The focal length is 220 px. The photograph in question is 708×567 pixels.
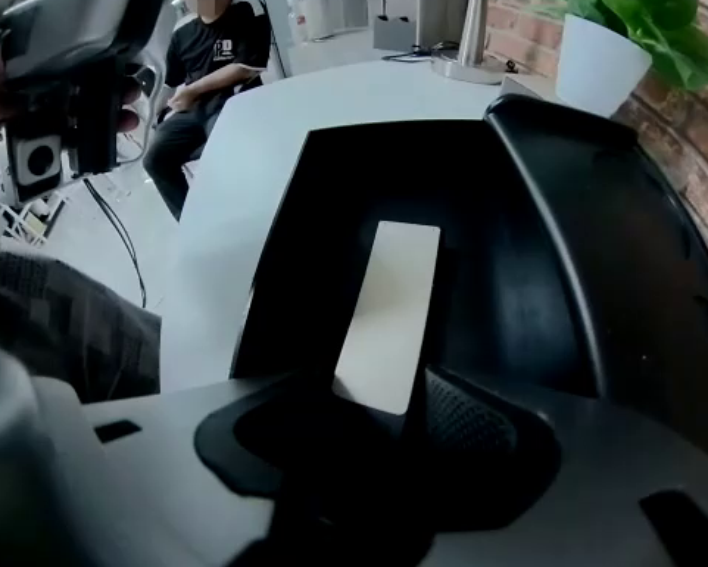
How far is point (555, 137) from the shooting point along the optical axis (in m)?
0.08

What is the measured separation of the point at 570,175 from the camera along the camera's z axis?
0.07m

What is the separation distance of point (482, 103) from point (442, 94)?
6.0 cm

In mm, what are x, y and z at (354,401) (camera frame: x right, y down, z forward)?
(-1, 56, 101)

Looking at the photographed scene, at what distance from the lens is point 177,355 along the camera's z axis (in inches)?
5.52

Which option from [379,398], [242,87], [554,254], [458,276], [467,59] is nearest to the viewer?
[554,254]

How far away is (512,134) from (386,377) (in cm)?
14.1

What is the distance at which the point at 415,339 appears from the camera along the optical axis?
10.1 cm

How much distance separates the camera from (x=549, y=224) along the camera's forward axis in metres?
0.07

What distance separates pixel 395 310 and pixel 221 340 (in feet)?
0.39

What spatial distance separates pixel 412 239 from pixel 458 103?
271mm

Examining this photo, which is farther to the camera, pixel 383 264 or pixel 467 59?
pixel 467 59

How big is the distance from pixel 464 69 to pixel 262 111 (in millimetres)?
345

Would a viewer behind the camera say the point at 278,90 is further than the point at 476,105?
Yes

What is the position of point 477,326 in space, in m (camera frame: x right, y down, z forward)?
(0.072, 0.026, 0.119)

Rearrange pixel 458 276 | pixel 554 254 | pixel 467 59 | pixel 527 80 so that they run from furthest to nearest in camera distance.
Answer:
1. pixel 467 59
2. pixel 527 80
3. pixel 458 276
4. pixel 554 254

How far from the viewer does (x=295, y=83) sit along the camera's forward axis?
32.1cm

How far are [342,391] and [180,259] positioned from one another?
0.593ft

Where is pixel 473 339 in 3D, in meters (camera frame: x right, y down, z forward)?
(0.068, 0.033, 0.117)

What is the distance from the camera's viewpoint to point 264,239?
0.17 m

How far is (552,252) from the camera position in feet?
0.22

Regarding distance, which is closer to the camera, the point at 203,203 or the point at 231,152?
the point at 203,203

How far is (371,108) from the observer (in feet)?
0.78
